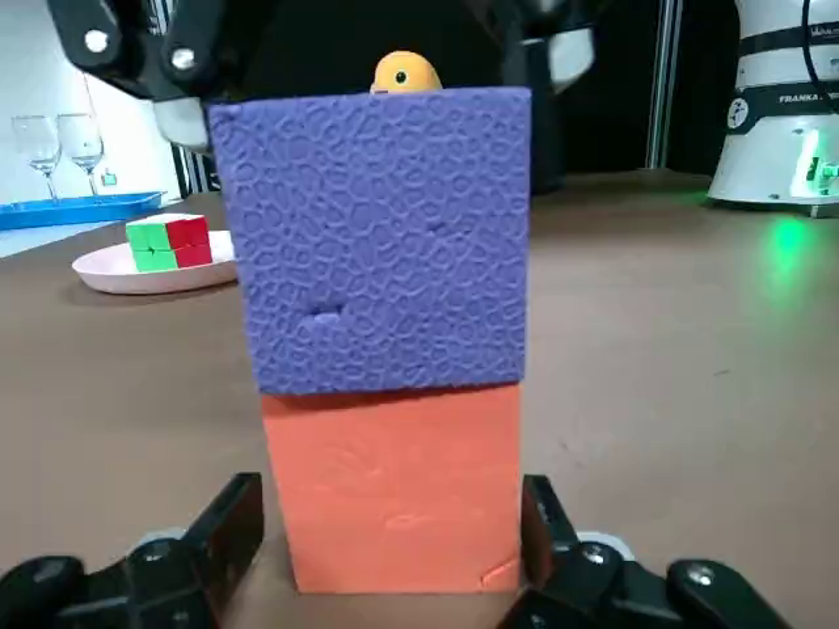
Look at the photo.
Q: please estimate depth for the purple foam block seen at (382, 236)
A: 10.7 cm
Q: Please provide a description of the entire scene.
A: A textured purple block rests on top of an orange block on a brown tabletop, with black gripper parts visible near the top and bottom of the view. Behind them are a small cube with green, red and white faces on a pale pink plate, two clear stemmed glasses near a blue tray, and a white robot base with a green light. A rounded yellow-orange object with an eye-like mark peeks out above the purple block.
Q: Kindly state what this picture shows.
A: The picture shows a stack of two colored blocks on a brown table, surrounded by black gripper parts, with tableware, a colorful cube and a white robot base in the background.
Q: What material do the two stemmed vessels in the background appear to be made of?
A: Clear glass
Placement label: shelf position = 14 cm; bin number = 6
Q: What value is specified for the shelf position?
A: 14 cm
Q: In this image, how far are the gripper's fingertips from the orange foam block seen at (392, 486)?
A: 2.9 cm
